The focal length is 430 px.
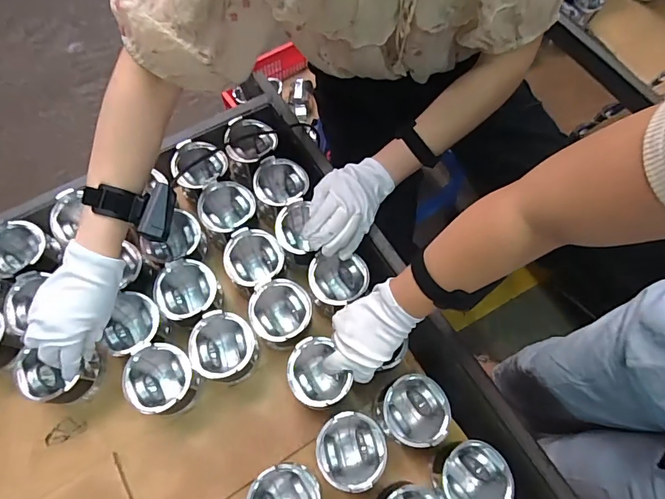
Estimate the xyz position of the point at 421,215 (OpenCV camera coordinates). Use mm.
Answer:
(276, -107, 1326)

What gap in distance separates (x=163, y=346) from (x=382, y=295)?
285 millimetres

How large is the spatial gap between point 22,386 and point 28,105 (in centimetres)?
146.7

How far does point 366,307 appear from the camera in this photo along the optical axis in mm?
503

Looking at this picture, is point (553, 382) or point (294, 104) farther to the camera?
point (294, 104)

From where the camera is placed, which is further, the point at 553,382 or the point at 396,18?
the point at 553,382

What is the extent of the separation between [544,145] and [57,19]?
1.912 m

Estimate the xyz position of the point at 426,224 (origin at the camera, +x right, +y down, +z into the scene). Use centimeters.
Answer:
(29.3, -7.7, 133.1)

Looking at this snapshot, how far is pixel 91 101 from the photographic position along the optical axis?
5.212 ft

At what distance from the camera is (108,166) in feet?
1.610

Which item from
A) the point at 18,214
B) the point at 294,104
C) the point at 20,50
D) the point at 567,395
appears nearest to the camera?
the point at 18,214

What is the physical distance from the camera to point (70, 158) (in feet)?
5.336

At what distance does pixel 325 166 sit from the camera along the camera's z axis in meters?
0.687

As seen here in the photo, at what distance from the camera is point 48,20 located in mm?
1736

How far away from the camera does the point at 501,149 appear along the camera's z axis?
0.835 meters

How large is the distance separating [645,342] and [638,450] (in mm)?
184

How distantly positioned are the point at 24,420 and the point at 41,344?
0.543 ft

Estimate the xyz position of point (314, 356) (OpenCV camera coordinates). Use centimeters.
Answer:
(-2.4, 14.8, 59.3)

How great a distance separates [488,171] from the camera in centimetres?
85.2

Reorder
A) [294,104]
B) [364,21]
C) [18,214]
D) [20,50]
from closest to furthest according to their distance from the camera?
1. [364,21]
2. [18,214]
3. [294,104]
4. [20,50]

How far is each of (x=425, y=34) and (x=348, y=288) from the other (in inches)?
14.33

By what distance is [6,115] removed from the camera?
1.536 m
